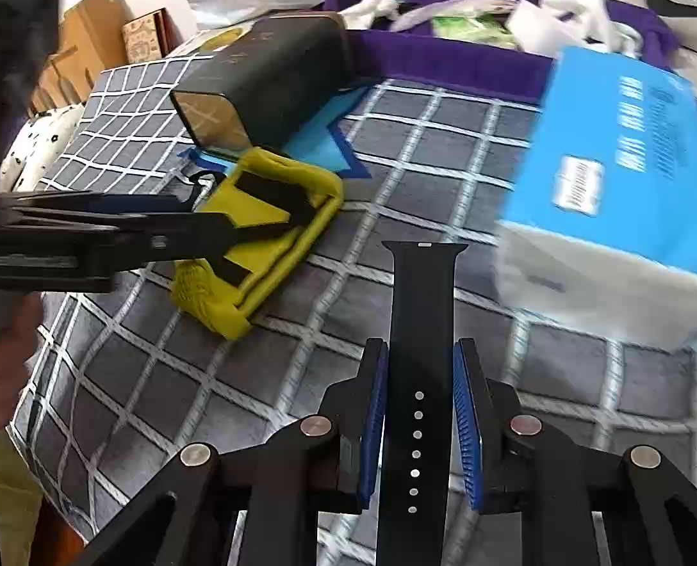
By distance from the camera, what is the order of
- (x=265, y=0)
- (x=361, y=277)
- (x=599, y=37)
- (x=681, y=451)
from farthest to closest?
1. (x=265, y=0)
2. (x=599, y=37)
3. (x=361, y=277)
4. (x=681, y=451)

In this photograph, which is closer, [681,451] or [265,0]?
[681,451]

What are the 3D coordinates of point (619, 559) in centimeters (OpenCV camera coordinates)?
(4.5, 5.3, 4.6)

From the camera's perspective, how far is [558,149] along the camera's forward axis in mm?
131

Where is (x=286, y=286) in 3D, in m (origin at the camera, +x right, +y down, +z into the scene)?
(-0.031, 0.002, 0.194)

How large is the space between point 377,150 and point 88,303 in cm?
21.4

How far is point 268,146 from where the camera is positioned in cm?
25.1

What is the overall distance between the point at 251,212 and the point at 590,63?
20.6 cm

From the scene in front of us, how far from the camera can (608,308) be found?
4.94 inches

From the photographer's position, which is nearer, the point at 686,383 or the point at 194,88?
the point at 686,383

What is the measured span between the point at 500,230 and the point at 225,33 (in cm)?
51.3

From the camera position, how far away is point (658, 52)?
197mm

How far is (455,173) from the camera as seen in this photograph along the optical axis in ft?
0.698

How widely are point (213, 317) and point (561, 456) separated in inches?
5.95

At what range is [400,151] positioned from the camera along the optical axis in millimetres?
231

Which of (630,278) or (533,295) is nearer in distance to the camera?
(630,278)

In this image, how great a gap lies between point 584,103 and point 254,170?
0.588ft

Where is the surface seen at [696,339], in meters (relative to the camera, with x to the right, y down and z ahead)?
(0.148, 0.029, 0.121)

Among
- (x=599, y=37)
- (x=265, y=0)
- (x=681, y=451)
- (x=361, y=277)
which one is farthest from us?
(x=265, y=0)

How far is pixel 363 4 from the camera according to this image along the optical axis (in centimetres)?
31.3

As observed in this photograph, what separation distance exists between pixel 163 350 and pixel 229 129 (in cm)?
14.3

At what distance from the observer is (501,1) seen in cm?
26.1

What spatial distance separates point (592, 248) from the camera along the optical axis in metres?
0.108
